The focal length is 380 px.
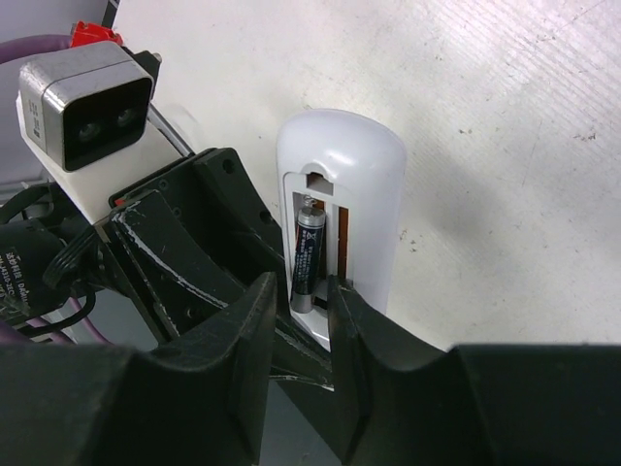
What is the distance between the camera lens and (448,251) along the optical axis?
32.8cm

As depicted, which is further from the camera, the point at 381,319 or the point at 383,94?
the point at 383,94

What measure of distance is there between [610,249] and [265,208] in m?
0.247

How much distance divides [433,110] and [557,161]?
98 millimetres

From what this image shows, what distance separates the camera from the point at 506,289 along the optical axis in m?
0.310

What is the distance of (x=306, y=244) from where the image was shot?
0.140m

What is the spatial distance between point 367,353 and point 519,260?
10.94 inches

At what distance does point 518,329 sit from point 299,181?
274 millimetres

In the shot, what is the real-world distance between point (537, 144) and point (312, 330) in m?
0.224

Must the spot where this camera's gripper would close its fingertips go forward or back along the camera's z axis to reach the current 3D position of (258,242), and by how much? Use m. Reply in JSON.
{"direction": "forward", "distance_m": 0.042}

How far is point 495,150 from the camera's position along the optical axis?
0.290 metres

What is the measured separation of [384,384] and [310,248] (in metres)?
0.095

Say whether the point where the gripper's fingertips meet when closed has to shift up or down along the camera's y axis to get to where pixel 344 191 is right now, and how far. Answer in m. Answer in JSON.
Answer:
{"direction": "up", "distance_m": 0.031}

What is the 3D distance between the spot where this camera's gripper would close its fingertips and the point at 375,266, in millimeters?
30

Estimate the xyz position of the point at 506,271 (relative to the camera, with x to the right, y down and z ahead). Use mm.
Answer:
(160, 32, 307)

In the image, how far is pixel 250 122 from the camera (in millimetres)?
401

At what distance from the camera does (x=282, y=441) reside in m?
0.492

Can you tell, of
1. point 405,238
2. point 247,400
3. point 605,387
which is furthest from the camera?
point 405,238

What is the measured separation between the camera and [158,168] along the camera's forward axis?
0.194 m

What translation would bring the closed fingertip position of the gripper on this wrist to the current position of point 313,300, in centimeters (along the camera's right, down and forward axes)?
(0.5, 1.0, 1.0)

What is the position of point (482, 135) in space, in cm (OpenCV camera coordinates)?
(13.4, -7.4, 29.2)

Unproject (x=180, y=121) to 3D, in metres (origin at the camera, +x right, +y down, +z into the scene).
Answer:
(-0.151, -0.130, 0.452)

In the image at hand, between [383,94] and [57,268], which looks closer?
[57,268]

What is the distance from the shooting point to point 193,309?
0.617ft

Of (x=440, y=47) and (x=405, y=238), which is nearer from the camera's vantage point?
(x=440, y=47)

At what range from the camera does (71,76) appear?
0.138m

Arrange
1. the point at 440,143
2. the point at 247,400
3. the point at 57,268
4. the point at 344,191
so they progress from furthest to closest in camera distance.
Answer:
the point at 440,143 > the point at 57,268 > the point at 344,191 > the point at 247,400
